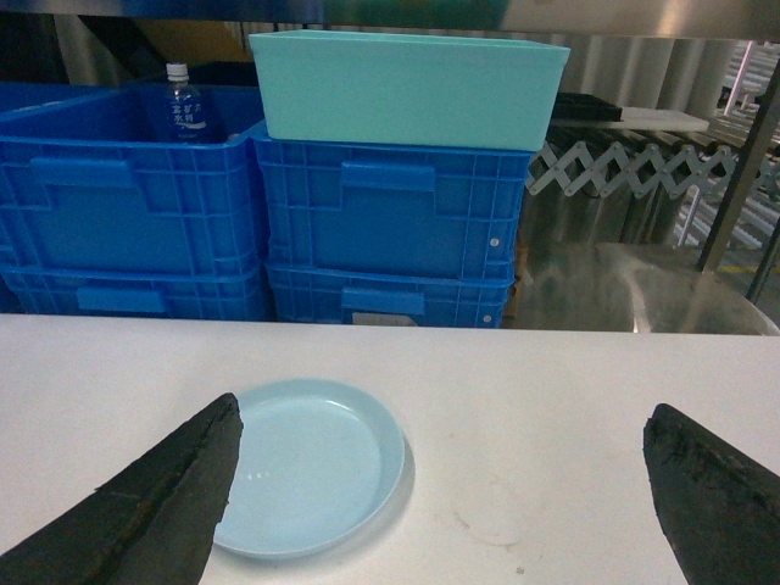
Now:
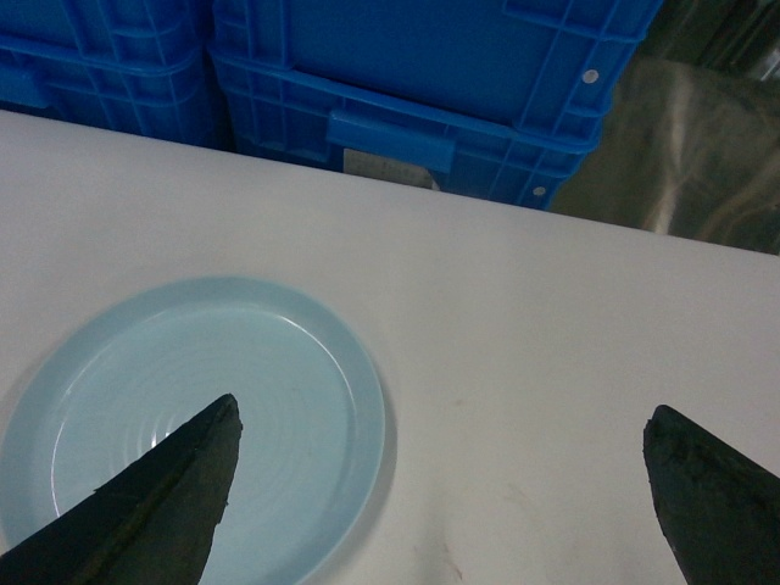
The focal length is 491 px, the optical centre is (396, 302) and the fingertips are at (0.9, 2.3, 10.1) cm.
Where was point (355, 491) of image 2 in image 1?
[389, 485]
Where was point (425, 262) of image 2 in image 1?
[417, 365]
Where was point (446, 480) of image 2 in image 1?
[450, 477]
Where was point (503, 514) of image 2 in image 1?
[491, 491]
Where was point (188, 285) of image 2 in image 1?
[266, 390]
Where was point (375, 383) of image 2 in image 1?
[394, 427]
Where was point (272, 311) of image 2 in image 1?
[320, 400]
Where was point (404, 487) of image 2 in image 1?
[423, 483]
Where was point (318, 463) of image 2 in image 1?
[362, 476]
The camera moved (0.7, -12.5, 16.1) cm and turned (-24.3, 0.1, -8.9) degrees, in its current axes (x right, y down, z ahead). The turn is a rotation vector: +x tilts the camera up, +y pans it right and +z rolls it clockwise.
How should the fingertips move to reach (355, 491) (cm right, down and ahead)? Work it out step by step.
In image 1: (389, 485)
Lens distortion: small
With the camera's turn undone = (389, 485) rotated by (24.3, -0.1, 8.9) degrees = (378, 267)
Shift in y = 267 − 491 = -224 px
Pixels from centre = 267 − 302 = -35 px
Depth = (focal length × move down − pixels from centre × move ahead) ÷ shift = (491 × (-12.5) − (-35) × 16.1) ÷ (-224) = (-6137.5 − (-563.5)) ÷ (-224) = -5574 ÷ (-224) = 24.9 cm
Right of the camera = (x − centre x) × depth ÷ focal length = (355 − 396) × 24.9 ÷ 491 = -2.1 cm
Down from the camera = (y − centre y) × depth ÷ focal length = (491 − 302) × 24.9 ÷ 491 = 9.6 cm
From the fingertips = (right, down, depth) − fingertips = (-2.1, 9.6, 24.9) − (0.9, 2.3, 10.1) = (-3.0, 7.3, 14.8) cm
Between the fingers? no
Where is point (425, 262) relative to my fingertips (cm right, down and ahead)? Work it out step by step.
In image 1: (417, 365)
Lens distortion: small
With the camera's turn undone = (417, 365) rotated by (24.3, -0.1, 8.9) degrees = (423, 155)
Shift in y = 155 − 262 = -107 px
Pixels from centre = 155 − 302 = -147 px
Depth = (focal length × move down − pixels from centre × move ahead) ÷ shift = (491 × (-12.5) − (-147) × 16.1) ÷ (-107) = (-6137.5 − (-2366.7)) ÷ (-107) = -3770.8 ÷ (-107) = 35.2 cm
Right of the camera = (x − centre x) × depth ÷ focal length = (425 − 396) × 35.2 ÷ 491 = 2.1 cm
Down from the camera = (y − centre y) × depth ÷ focal length = (262 − 302) × 35.2 ÷ 491 = -2.9 cm
From the fingertips = (right, down, depth) − fingertips = (2.1, -2.9, 35.2) − (0.9, 2.3, 10.1) = (1.2, -5.2, 25.1) cm
Between the fingers? no
